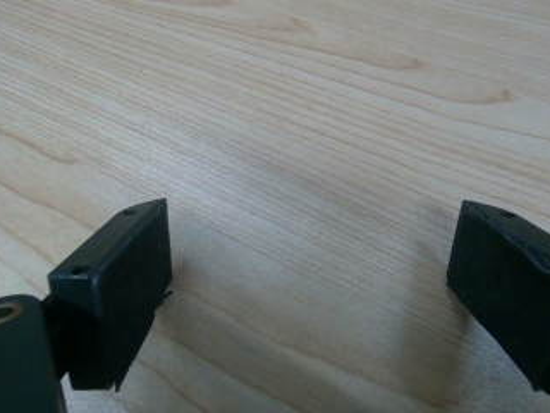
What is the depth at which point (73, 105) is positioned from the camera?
0.134 m

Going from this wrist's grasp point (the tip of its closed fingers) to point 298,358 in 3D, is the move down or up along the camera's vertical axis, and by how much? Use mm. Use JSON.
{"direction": "down", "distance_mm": 30}

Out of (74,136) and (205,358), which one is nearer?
(205,358)

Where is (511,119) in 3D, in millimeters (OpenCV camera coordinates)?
(83, -30, 130)

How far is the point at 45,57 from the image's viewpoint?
0.478 ft

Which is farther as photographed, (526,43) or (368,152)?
(526,43)

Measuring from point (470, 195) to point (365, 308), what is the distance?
51 millimetres

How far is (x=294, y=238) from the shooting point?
11.0 centimetres

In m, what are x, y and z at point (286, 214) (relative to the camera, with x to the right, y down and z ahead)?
(0.003, 0.002, 0.114)

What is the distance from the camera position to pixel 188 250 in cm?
10.9

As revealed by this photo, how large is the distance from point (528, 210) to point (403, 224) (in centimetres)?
3.9

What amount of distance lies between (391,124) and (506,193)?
42 mm

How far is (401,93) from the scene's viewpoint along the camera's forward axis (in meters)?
0.136

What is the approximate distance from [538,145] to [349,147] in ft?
0.209

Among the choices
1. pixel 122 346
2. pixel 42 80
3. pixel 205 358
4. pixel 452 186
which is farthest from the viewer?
pixel 42 80

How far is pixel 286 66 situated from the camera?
0.142 meters

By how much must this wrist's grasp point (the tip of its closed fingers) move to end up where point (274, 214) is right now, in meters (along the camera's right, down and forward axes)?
(-0.008, -0.006, 0.001)

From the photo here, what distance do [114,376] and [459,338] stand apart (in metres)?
0.083

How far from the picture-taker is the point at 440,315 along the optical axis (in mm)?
100

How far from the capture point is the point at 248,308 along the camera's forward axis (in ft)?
0.330

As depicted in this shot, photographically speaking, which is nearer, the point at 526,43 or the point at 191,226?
the point at 191,226

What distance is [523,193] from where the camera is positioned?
11.7cm

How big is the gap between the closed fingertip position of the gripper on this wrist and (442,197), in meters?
0.046

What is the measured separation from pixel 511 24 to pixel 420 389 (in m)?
0.147

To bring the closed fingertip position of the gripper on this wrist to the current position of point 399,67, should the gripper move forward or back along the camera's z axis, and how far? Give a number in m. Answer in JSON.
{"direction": "forward", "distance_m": 0.029}

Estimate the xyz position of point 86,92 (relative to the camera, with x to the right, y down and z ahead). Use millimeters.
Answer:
(-70, -42, 137)

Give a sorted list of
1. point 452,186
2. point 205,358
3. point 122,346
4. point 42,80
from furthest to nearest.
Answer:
point 42,80, point 452,186, point 205,358, point 122,346
